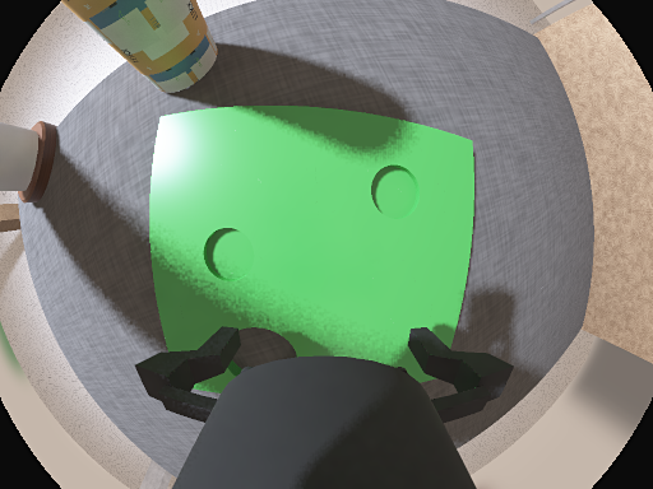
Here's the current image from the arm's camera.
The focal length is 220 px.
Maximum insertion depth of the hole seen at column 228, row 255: 0.5 centimetres
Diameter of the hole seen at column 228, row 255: 3.1 centimetres
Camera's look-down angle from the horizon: 79°
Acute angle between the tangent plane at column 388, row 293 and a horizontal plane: 0°
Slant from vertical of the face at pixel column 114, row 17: 0°
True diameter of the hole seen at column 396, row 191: 3.3 centimetres
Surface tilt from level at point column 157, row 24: 90°
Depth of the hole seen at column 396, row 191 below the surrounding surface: 0.5 centimetres
